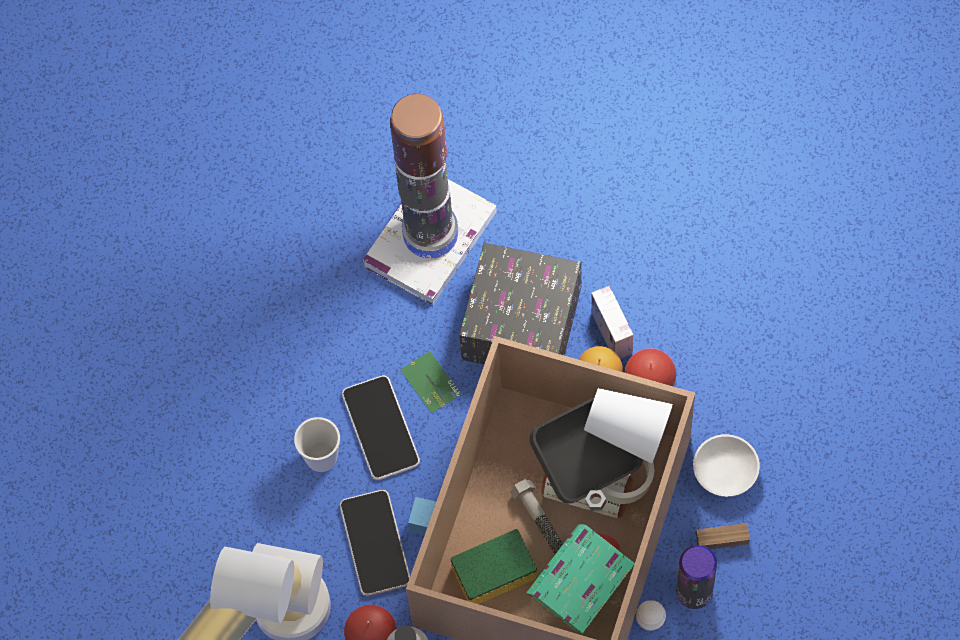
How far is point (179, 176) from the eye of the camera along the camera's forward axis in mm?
4240

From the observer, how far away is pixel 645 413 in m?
3.836

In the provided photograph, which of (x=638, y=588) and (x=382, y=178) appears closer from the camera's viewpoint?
(x=638, y=588)

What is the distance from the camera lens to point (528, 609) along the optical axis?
12.900 feet

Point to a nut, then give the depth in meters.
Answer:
[592, 496], 3.870 meters

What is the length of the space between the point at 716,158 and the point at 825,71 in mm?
231

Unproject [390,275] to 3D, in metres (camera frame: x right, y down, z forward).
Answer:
(-0.136, -0.067, 4.133)

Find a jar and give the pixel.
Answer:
(418,135)

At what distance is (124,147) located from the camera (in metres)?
4.264

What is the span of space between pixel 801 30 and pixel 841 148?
21.7 centimetres

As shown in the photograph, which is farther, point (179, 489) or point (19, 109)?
point (19, 109)

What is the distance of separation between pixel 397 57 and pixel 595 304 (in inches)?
21.85

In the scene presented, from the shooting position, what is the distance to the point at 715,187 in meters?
4.202

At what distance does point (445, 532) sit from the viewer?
392.9cm

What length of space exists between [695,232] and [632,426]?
0.456m

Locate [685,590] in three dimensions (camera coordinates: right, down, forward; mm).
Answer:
(291, 383, 3863)

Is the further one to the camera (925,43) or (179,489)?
(925,43)

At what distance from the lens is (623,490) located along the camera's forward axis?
3931mm

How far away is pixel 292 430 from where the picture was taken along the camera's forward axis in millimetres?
4060
